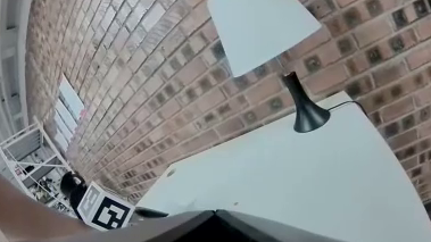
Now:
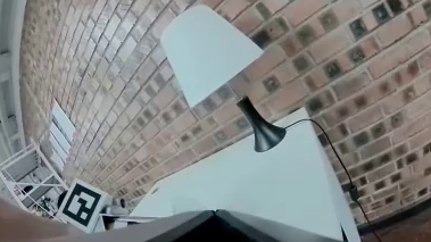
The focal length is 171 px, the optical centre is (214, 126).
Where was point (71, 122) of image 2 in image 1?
[79, 98]
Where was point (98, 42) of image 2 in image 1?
[119, 10]
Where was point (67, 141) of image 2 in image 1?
[74, 119]
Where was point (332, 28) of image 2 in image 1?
[377, 15]
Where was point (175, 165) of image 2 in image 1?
[194, 146]
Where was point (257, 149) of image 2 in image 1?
[298, 129]
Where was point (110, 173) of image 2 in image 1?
[119, 154]
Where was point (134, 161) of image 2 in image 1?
[148, 142]
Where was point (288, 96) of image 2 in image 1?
[328, 77]
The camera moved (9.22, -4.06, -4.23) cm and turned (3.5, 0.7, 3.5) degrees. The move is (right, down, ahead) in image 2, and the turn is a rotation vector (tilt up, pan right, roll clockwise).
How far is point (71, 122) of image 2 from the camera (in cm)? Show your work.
Same point in image 1: (79, 98)
Lens distortion: too large to triangulate
Estimated depth ≈ 100.5 cm
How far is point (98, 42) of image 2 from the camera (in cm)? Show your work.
Same point in image 1: (119, 10)
Lens distortion: too large to triangulate
Estimated depth ≈ 62.9 cm
